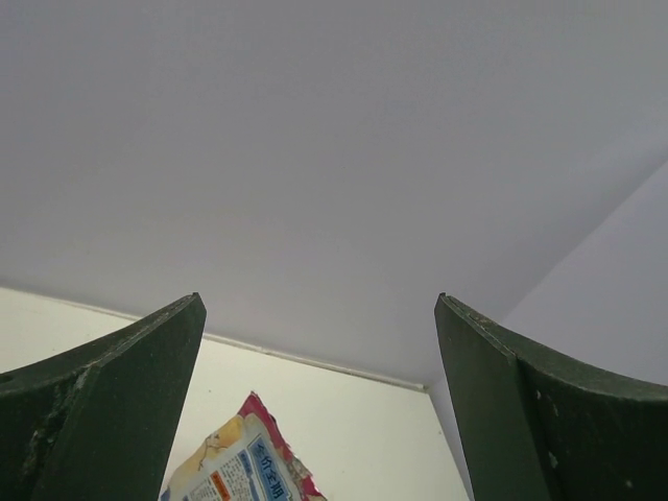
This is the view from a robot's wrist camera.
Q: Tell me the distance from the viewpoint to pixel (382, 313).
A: The camera is 101.2 centimetres from pixel (382, 313).
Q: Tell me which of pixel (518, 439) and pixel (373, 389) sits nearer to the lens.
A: Pixel (518, 439), I think.
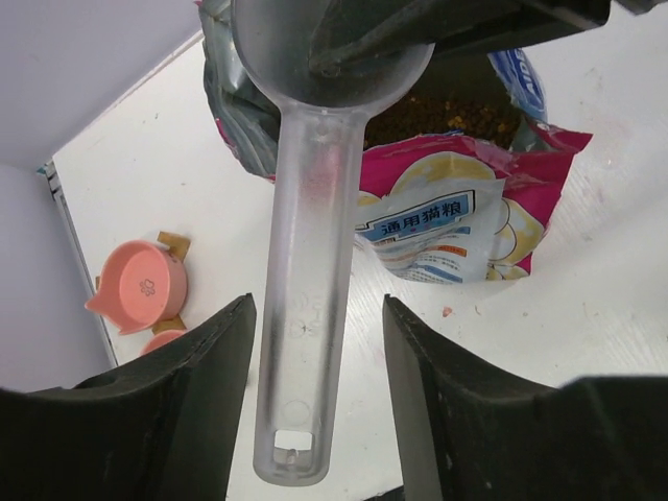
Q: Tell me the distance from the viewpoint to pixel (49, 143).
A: The camera is 71.1 centimetres from pixel (49, 143).
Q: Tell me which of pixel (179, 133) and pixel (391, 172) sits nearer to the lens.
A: Pixel (391, 172), I think.
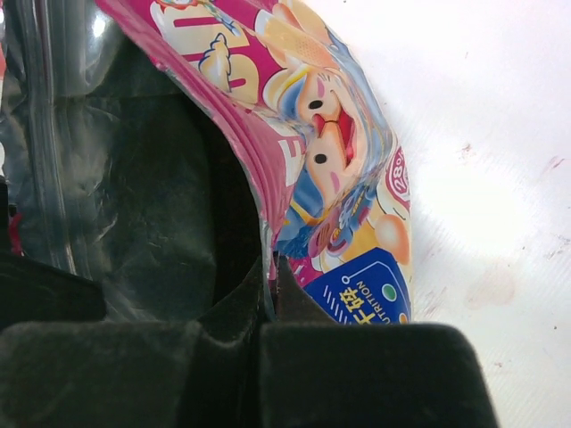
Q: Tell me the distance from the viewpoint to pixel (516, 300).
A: The camera is 35.9 centimetres from pixel (516, 300).
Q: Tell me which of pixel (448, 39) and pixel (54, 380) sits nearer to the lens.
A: Pixel (54, 380), I think.
